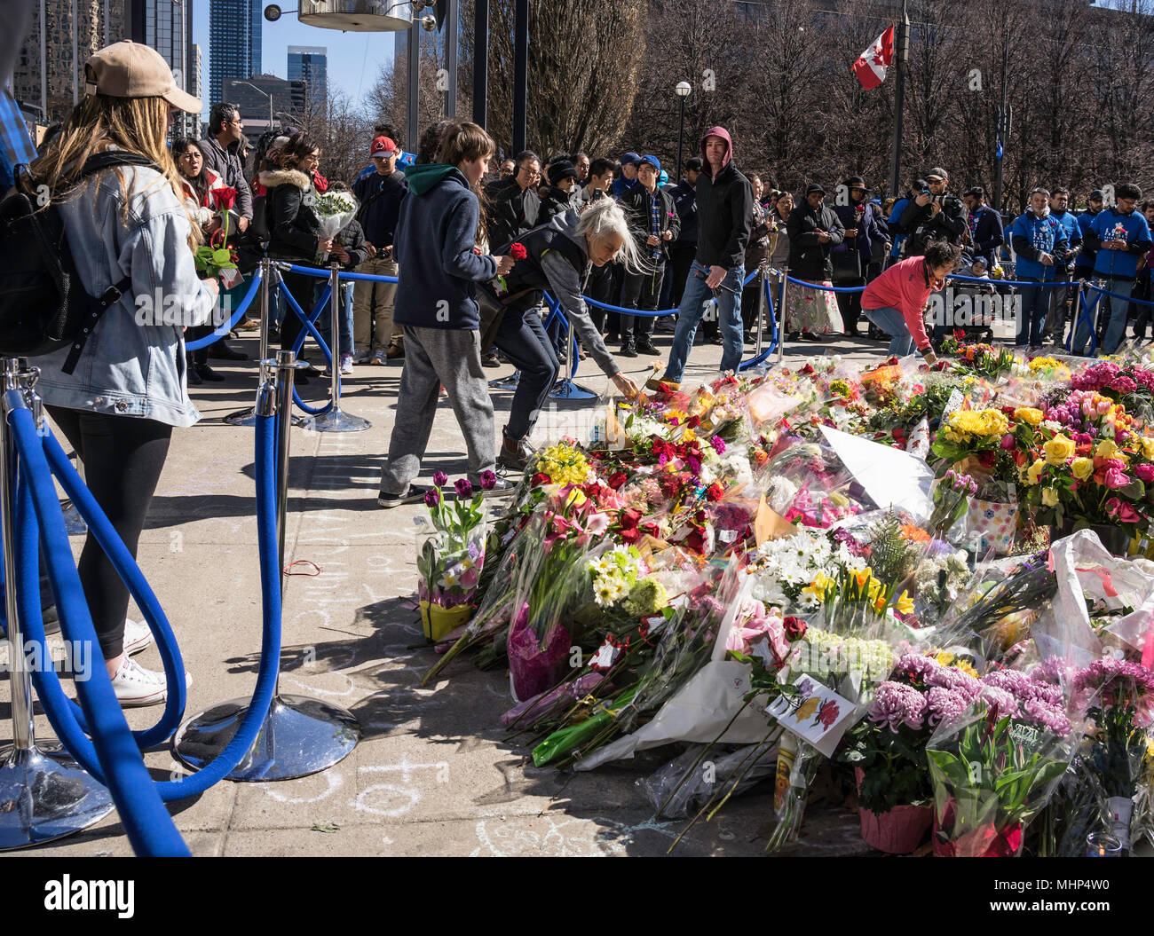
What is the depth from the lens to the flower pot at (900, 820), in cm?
289.8
